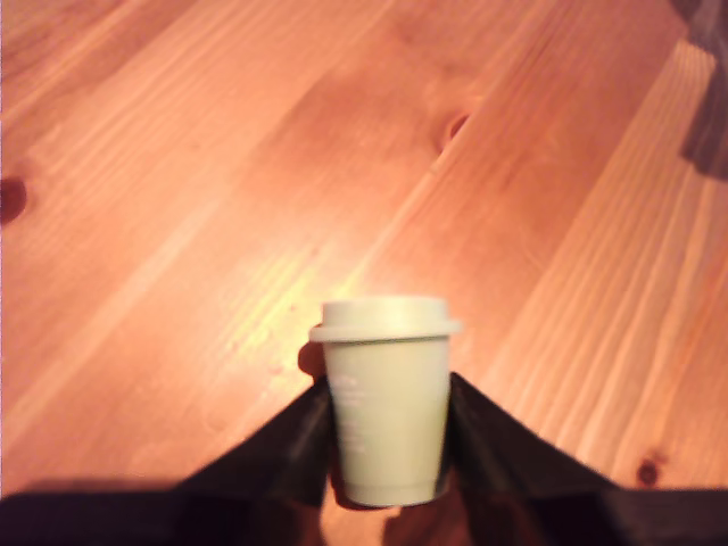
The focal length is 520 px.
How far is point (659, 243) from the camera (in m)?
0.169
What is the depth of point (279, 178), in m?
0.155
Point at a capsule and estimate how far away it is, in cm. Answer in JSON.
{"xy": [386, 397], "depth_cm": 10.8}
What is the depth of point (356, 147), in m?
0.163
